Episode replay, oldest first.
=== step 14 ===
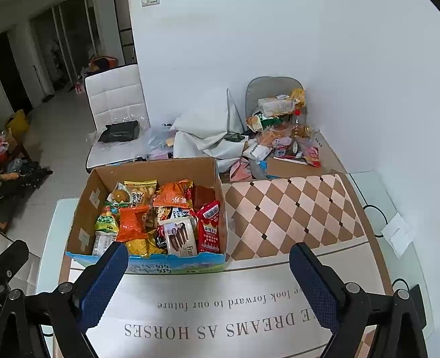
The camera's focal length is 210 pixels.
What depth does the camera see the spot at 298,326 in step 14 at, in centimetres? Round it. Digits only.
34

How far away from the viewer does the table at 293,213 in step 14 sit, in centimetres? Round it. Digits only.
54

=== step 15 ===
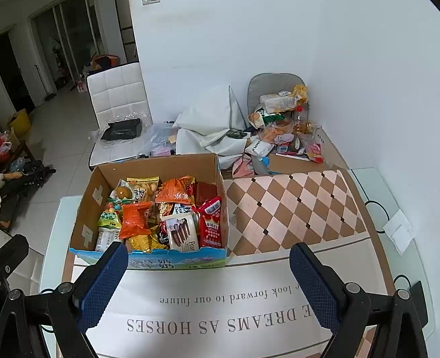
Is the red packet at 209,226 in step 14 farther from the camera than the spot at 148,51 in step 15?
No.

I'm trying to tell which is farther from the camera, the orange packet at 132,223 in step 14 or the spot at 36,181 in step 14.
spot at 36,181 in step 14

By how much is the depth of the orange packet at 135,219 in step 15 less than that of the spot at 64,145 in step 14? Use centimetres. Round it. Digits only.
146

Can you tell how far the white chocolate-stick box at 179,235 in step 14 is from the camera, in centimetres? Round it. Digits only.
42

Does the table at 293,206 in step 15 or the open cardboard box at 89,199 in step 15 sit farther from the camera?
table

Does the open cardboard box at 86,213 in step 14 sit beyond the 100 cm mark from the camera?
No.

